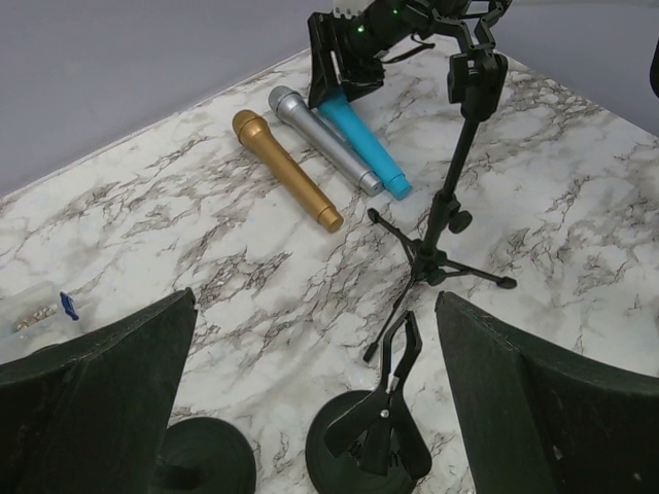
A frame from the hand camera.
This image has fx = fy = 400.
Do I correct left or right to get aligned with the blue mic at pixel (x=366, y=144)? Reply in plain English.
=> It's right for the blue mic at pixel (x=366, y=144).
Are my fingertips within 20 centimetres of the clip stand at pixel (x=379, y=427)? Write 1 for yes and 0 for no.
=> 1
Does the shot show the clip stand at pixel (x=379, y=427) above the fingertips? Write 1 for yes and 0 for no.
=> 0.
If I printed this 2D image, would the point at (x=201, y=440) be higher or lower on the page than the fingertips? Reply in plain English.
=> The point at (x=201, y=440) is lower in the 2D image.
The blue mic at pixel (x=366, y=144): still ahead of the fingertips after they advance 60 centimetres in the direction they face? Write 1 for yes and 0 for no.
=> 0
